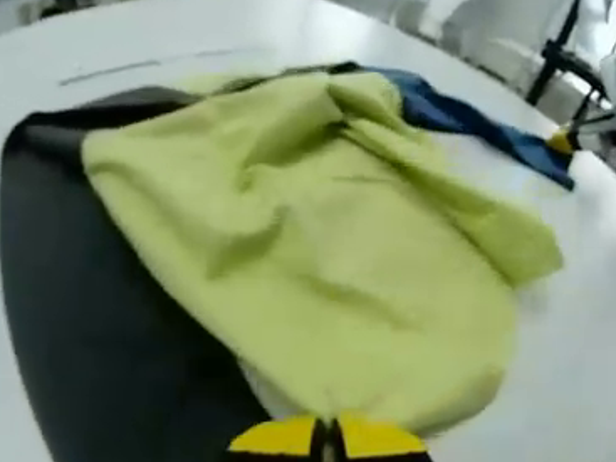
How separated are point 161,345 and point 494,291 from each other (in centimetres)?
18.3

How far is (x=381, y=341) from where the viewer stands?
0.494ft

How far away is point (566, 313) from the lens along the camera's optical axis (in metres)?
0.197

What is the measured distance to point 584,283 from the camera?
8.89 inches

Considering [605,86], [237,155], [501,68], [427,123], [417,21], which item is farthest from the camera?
[501,68]

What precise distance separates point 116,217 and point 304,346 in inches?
4.85

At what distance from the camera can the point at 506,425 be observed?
0.443 feet

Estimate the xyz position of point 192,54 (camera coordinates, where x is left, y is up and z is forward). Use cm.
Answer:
(15.2, 23.5, 41.6)

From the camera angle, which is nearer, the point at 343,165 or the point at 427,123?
the point at 343,165

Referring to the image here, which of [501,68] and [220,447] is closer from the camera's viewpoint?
[220,447]

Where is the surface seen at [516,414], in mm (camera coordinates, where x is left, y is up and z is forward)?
(-104, -89, 140)

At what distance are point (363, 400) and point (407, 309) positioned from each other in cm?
5.5

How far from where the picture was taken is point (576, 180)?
0.375 m

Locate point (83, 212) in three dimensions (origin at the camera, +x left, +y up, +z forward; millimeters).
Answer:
(134, 15, 184)

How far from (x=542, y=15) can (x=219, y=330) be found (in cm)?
454.3

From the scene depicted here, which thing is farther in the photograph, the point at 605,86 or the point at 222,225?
the point at 605,86

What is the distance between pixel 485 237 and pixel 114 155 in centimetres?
23.8

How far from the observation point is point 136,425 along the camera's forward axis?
11.0cm

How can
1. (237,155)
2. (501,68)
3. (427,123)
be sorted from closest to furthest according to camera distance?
1. (237,155)
2. (427,123)
3. (501,68)

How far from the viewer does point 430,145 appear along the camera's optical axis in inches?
11.71

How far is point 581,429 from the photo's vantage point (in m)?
0.135

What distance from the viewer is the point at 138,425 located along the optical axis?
11.0cm

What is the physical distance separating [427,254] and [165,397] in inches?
6.18
